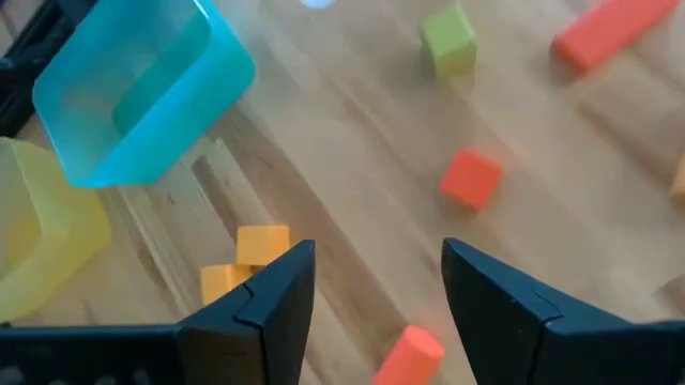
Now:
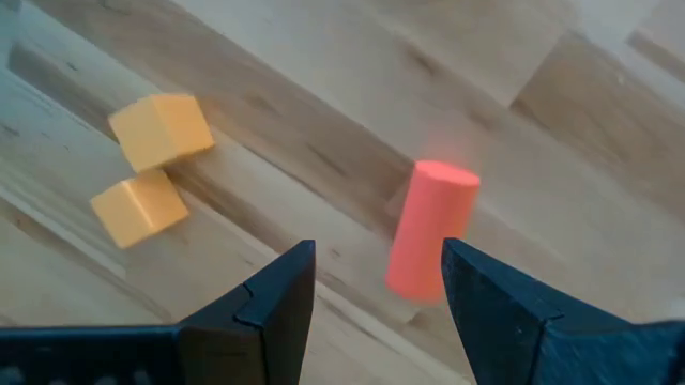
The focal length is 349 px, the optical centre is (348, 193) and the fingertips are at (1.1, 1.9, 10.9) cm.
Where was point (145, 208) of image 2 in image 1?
[231, 287]
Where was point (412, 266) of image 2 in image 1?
out of view
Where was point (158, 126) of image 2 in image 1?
[264, 245]
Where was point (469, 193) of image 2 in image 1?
[434, 363]
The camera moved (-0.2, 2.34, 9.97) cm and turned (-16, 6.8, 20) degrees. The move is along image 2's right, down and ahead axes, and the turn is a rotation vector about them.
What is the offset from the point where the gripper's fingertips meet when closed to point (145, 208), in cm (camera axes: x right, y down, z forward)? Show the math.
In image 1: (231, 287)
Lens distortion: small
Corrected for the turn = (231, 287) rotated by (16, -6.8, -20) degrees = (214, 232)
Shift in x = 214 − 145 = 69 px
Pixels from centre = 214 − 348 = -134 px
Depth = (focal length × move right − pixels from centre × move ahead) ÷ shift = (349 × (-0.2) − (-134) × 9.97) ÷ 69 = (-69.8 − (-1335.98)) ÷ 69 = 1266.18 ÷ 69 = 18.4 cm
Right of the camera = (x − centre x) × depth ÷ focal length = (145 − 348) × 18.4 ÷ 349 = -10.7 cm
Down from the camera = (y − centre y) × depth ÷ focal length = (208 − 193) × 18.4 ÷ 349 = 0.8 cm
Offset = (right, down, depth) − fingertips = (-10.7, 0.8, 18.4) − (1.1, 1.9, 10.9) = (-11.8, -1.1, 7.5) cm
If I closed now, would that point be between the fingertips? no
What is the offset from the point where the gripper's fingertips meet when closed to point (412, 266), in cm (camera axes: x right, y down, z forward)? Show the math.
In image 1: out of view, so can't triangulate
Estimated depth ≈ 16.1 cm
Right of the camera = (x − centre x) × depth ÷ focal length = (412 − 348) × 16.1 ÷ 349 = 3.0 cm
Down from the camera = (y − centre y) × depth ÷ focal length = (266 − 193) × 16.1 ÷ 349 = 3.4 cm
Offset = (right, down, depth) − fingertips = (3.0, 3.4, 16.1) − (1.1, 1.9, 10.9) = (1.9, 1.5, 5.2) cm
If I closed now, would that point be between the fingertips? no
